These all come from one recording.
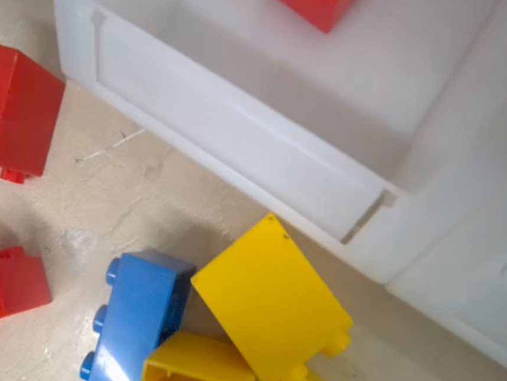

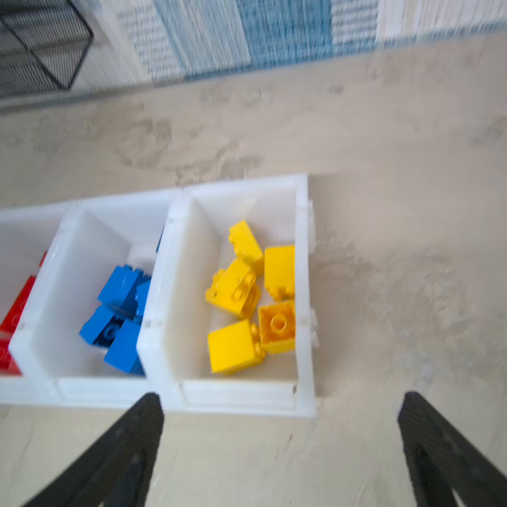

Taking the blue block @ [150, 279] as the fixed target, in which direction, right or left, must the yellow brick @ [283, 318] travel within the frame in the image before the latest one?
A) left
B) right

A

